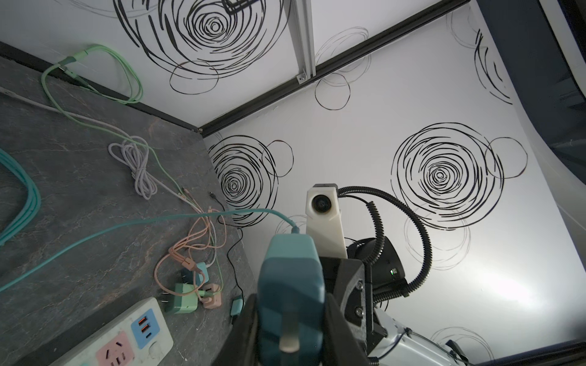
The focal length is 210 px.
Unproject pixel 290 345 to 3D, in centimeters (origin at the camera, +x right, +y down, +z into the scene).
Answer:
(0.0, 5.2, 7.1)

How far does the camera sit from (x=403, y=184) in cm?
66.9

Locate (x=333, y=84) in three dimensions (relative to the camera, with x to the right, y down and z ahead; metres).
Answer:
(0.144, -0.327, 0.701)

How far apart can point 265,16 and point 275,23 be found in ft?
0.11

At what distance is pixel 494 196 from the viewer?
2.068 feet

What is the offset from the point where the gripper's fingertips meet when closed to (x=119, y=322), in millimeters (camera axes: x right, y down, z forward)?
(-212, 107, 160)

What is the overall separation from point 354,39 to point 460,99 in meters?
0.38

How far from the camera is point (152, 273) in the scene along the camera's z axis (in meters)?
0.35

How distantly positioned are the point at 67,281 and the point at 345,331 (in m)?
0.34

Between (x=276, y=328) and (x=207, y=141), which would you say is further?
(x=207, y=141)

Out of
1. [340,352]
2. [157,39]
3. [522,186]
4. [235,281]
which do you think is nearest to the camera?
[340,352]

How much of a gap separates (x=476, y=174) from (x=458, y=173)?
0.165 ft

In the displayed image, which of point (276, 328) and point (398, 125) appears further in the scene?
point (398, 125)

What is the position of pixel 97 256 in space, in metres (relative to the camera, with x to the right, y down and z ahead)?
(-0.269, 0.091, 0.283)

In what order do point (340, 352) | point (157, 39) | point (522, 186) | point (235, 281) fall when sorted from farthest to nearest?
point (522, 186) → point (235, 281) → point (157, 39) → point (340, 352)

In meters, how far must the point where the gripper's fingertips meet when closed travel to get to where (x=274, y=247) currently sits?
0.03

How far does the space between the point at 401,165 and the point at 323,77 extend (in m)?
0.38

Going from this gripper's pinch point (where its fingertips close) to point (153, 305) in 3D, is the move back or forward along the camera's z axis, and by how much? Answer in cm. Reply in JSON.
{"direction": "forward", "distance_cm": 20.6}

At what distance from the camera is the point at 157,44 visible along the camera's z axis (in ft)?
1.30

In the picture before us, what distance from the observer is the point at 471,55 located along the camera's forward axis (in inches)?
25.16

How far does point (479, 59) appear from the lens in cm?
63.6

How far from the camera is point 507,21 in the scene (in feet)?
1.97

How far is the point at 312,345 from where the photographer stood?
0.08m

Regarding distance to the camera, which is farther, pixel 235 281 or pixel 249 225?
pixel 249 225

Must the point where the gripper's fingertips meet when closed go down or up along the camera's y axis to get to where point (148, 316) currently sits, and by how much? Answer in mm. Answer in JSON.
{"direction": "down", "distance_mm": 120}

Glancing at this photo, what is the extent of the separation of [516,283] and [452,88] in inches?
23.43

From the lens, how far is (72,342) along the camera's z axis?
23.0 cm
